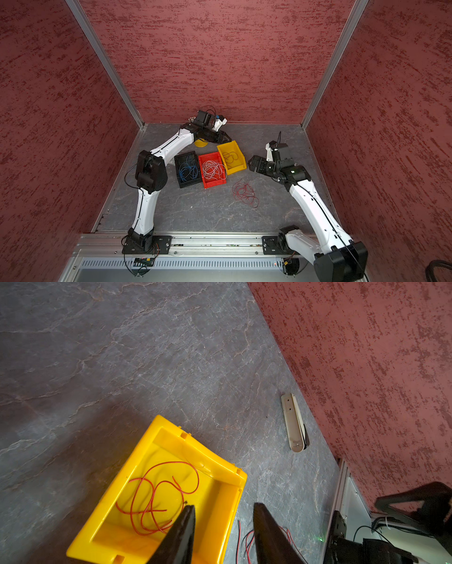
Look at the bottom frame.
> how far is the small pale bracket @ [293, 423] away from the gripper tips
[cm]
Around 39.8 cm to the small pale bracket @ [293, 423].
